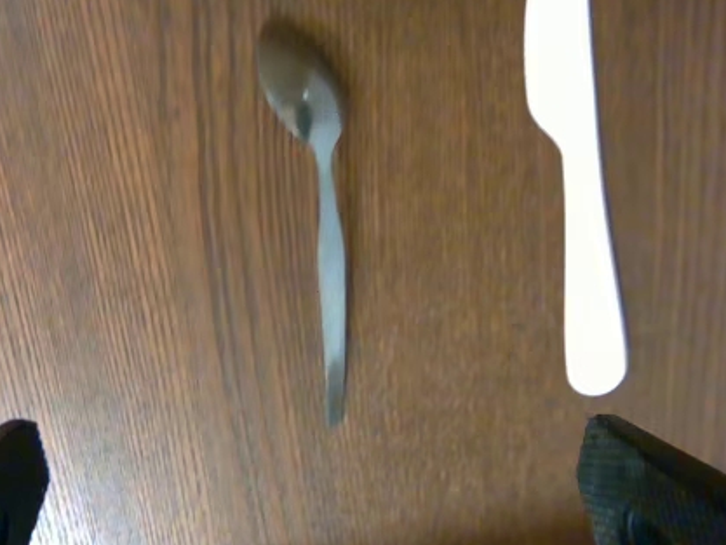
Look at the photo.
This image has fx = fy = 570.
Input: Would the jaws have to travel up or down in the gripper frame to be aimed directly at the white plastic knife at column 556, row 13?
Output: It's up.
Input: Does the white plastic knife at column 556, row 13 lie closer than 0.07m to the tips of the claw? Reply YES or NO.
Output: NO
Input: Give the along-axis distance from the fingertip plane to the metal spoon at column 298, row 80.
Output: 113mm along the approach axis.
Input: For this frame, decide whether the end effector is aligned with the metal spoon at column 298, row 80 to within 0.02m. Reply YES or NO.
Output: NO
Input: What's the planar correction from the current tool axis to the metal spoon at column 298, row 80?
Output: Move the gripper 5mm to the left and 41mm up.
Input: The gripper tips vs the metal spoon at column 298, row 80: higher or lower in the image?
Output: In the image, the gripper tips appear lower than the metal spoon at column 298, row 80.
